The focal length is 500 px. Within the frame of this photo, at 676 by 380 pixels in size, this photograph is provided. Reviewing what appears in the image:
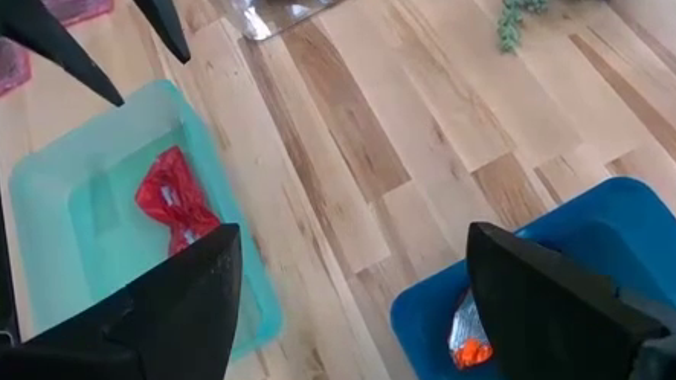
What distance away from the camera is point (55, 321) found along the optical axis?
17.65 inches

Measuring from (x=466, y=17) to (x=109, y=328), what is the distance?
462mm

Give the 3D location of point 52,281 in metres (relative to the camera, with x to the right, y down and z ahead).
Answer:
(-0.267, 0.086, 0.455)

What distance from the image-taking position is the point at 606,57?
418mm

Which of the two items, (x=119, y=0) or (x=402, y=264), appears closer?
(x=402, y=264)

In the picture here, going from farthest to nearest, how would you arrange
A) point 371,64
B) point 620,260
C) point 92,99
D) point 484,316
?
1. point 92,99
2. point 371,64
3. point 620,260
4. point 484,316

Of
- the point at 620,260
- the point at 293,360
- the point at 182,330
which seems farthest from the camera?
the point at 293,360

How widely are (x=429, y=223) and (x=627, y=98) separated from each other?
0.188m

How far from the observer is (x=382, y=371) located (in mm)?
390

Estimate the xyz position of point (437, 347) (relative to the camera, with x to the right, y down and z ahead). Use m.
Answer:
(0.073, 0.116, 0.380)

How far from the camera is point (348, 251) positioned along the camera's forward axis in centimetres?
42.3

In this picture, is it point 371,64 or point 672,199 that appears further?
point 371,64

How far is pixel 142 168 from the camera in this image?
1.637 feet

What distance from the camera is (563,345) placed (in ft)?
0.247

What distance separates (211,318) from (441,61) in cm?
41.3

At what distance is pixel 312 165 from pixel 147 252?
0.587 feet

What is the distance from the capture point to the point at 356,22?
19.24 inches

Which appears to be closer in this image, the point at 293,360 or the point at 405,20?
the point at 293,360

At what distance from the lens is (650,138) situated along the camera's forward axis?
15.40 inches

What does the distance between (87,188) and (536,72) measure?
452 millimetres

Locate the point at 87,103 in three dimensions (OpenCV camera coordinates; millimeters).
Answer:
(-285, -99, 544)

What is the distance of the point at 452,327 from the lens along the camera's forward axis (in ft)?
1.226

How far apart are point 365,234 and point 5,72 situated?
506 millimetres
